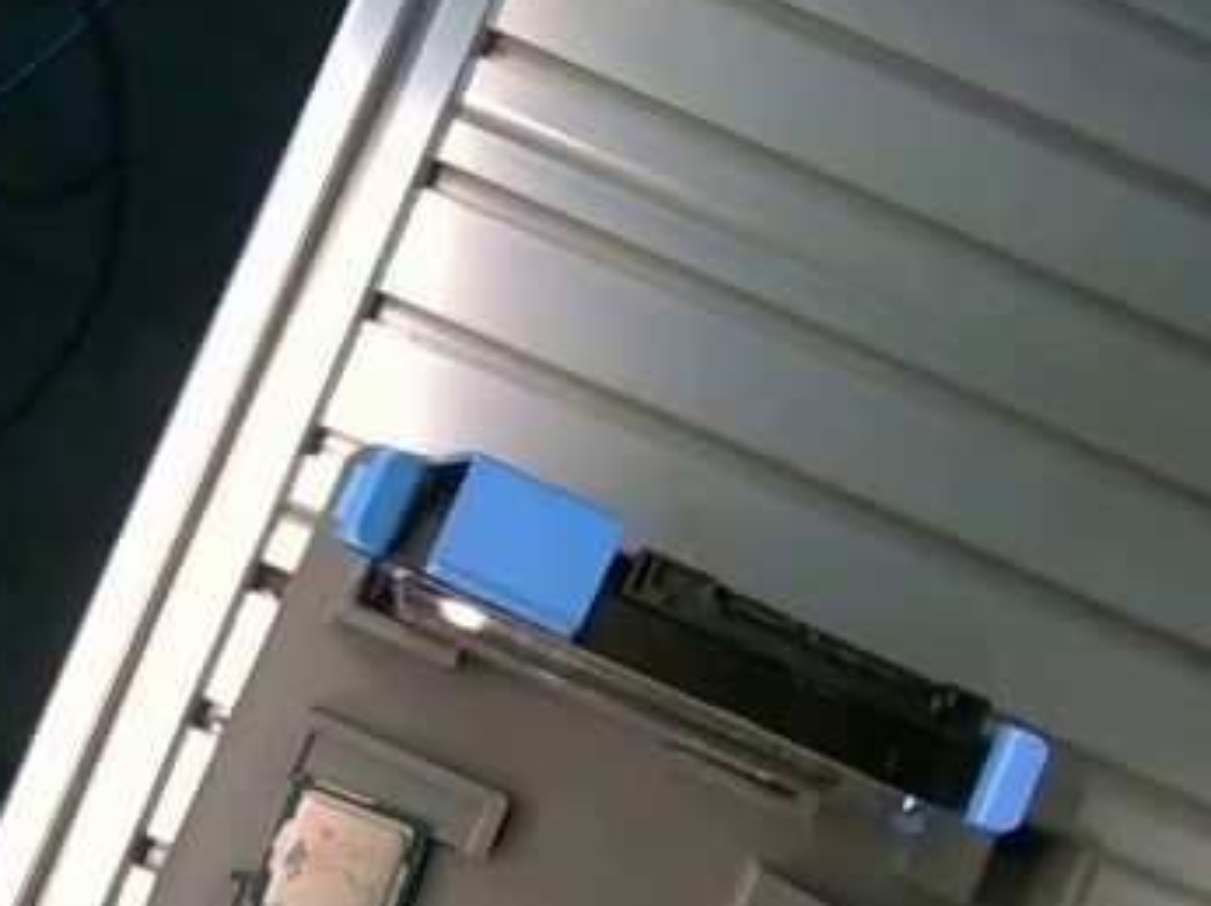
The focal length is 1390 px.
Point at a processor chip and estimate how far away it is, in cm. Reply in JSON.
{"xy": [341, 855], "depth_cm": 35.1}
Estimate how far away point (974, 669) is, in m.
0.375
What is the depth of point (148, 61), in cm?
119.1
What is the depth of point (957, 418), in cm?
37.7
